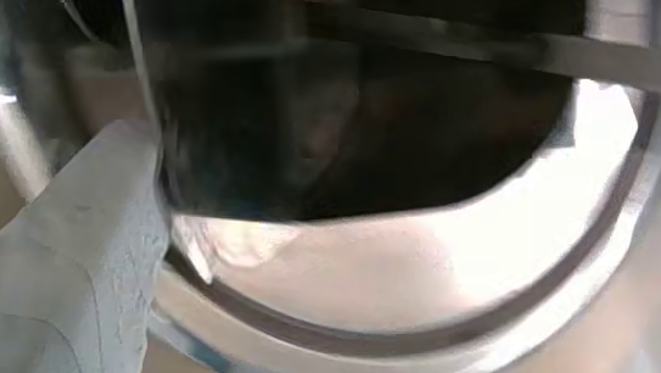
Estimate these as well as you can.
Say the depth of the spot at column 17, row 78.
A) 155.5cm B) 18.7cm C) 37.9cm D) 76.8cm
B

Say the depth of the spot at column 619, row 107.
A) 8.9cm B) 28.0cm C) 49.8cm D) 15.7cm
B

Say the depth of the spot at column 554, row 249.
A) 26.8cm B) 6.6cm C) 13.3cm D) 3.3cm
A

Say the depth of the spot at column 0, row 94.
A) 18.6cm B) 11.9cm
A

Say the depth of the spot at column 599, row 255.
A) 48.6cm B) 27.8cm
B

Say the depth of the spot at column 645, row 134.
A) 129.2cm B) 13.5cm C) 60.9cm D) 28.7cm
D

